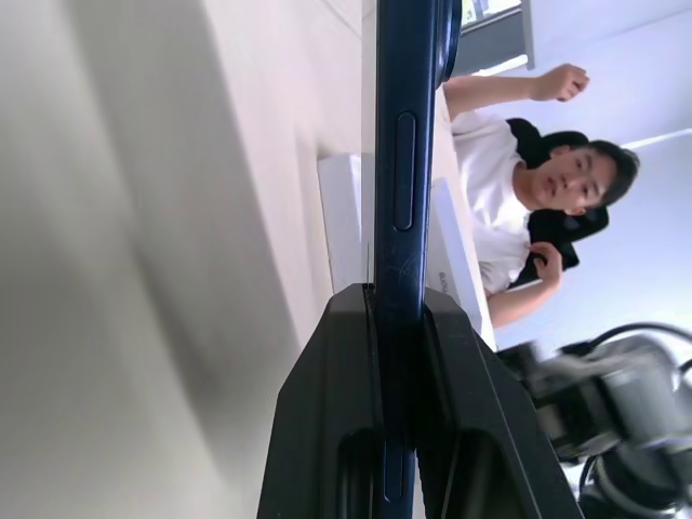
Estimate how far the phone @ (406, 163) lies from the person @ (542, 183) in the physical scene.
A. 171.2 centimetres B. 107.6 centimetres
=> B
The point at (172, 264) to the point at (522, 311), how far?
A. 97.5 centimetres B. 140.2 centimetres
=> A
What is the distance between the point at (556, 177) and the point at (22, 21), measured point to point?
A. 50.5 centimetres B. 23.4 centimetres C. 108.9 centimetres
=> C
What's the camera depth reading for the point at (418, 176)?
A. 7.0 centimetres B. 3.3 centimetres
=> A
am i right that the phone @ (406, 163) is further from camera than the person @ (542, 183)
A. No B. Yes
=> A
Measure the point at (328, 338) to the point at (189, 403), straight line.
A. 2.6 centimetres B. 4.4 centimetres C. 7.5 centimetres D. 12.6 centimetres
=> C
